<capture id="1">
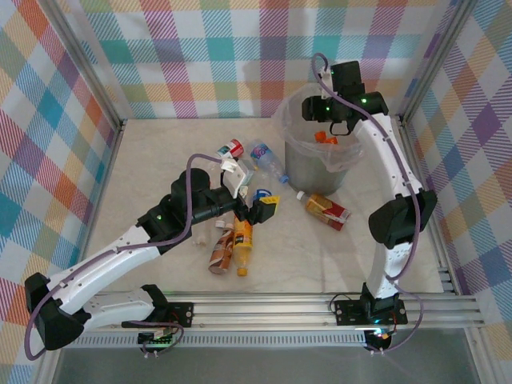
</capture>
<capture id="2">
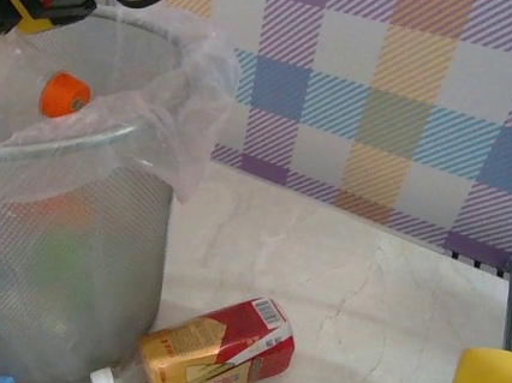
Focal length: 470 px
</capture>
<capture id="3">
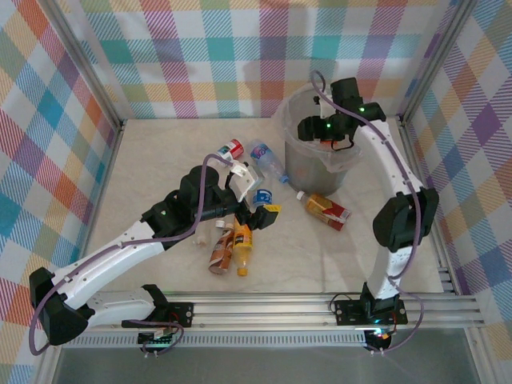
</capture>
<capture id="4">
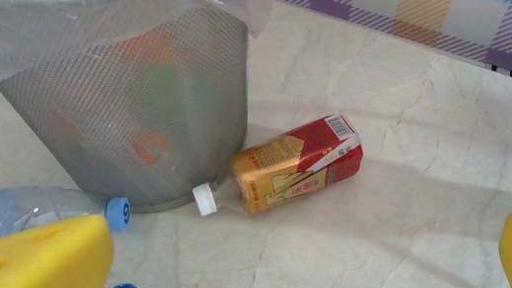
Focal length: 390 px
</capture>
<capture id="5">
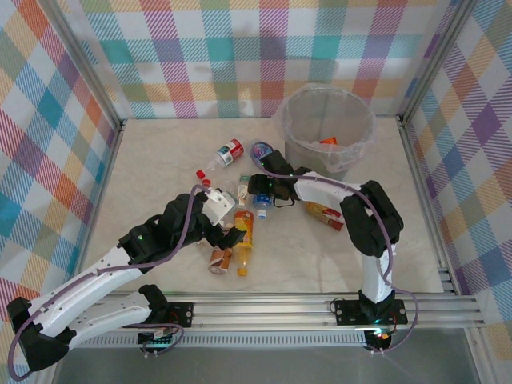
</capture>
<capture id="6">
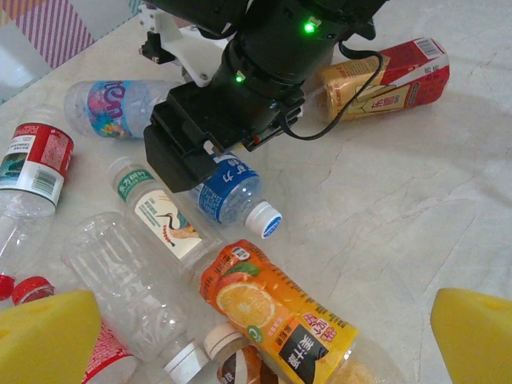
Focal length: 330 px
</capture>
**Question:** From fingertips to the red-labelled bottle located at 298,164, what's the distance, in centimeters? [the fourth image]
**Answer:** 30.8 cm.

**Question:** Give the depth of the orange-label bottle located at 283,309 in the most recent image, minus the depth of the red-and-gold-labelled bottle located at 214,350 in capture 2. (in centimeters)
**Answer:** -15.9 cm.

